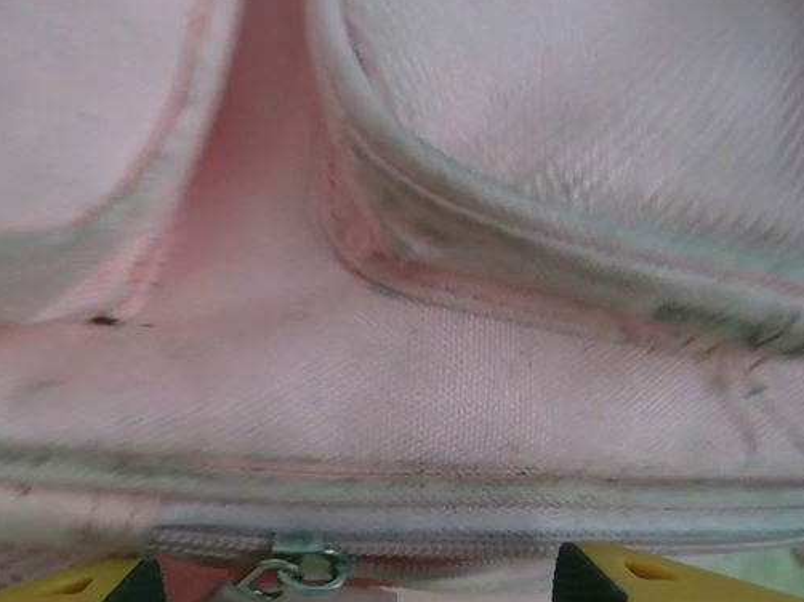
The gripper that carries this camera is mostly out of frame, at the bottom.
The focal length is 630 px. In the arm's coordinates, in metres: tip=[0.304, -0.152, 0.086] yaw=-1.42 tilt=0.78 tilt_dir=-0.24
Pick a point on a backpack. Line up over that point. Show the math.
Backpack: at (333, 288)
Where the gripper would land: (361, 581)
Error right in the image ≈ -0.005 m
Error up in the image ≈ 0.044 m
Image right, in the arm's axes = (cos(yaw), sin(yaw)) = (cos(-1.42), sin(-1.42)) = (0.150, -0.989)
Image up, in the arm's axes = (-sin(yaw), cos(yaw)) = (0.989, 0.150)
Move = error right × image right + error up × image up = -0.005 × (0.150, -0.989) + 0.044 × (0.989, 0.150) = (0.043, 0.012) m
New position = tip + move = (0.304, -0.152) + (0.043, 0.012) = (0.347, -0.140) m
Length of the move = √(0.043² + 0.012²) = 0.045 m
Lined up before the move (within 0.02 m)? 0.045 ≥ 0.02, so no
